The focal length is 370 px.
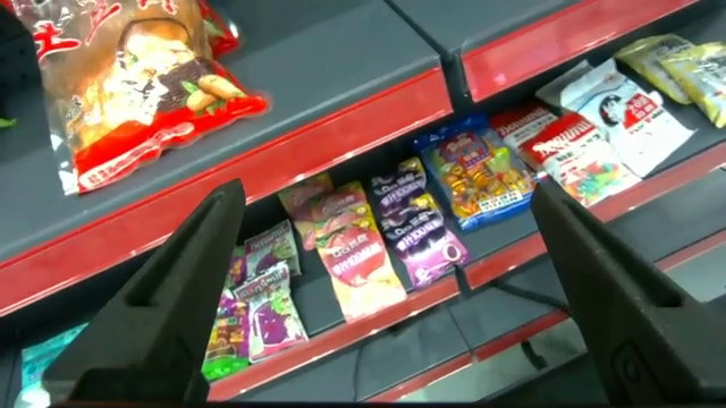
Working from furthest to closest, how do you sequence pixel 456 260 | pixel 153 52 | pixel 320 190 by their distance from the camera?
1. pixel 320 190
2. pixel 456 260
3. pixel 153 52

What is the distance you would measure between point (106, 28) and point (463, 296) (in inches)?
35.74

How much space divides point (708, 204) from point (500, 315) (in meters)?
0.648

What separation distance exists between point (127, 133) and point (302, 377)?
815 millimetres

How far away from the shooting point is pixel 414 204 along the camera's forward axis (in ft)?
2.307

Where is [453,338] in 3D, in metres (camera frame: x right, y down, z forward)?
(0.236, 0.319, 0.946)

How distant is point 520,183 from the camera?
666 mm

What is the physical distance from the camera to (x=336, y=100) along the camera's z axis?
30.4 cm

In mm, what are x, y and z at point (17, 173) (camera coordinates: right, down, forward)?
(-338, -38, 370)

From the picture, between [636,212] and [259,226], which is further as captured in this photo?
[636,212]

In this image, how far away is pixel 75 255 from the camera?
31.5cm

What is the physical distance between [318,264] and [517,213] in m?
0.373

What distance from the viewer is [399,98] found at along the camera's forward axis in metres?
0.306

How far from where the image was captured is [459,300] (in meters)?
0.988

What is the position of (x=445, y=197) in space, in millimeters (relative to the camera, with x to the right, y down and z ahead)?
(157, -27, 690)

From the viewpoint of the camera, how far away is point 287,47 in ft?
1.225

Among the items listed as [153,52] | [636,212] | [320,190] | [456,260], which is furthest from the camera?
[636,212]

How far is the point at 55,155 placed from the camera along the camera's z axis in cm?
33.6

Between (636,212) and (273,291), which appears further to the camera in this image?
(636,212)

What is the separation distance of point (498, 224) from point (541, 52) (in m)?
0.389

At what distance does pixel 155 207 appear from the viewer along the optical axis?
0.305 meters

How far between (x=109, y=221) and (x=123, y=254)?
32mm
